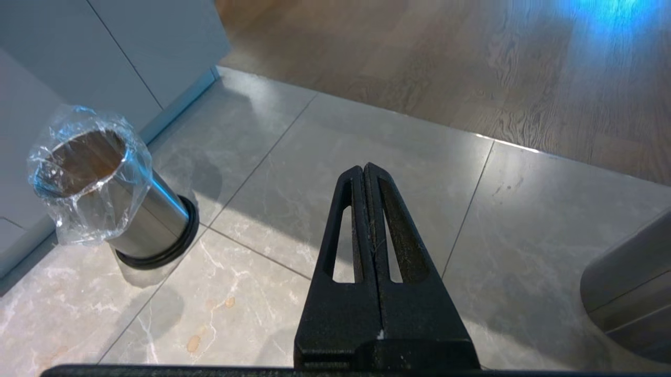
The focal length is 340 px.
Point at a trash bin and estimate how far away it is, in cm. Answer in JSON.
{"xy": [110, 200], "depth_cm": 64.9}
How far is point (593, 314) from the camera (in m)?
0.659
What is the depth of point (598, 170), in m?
0.850
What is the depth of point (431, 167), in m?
0.914
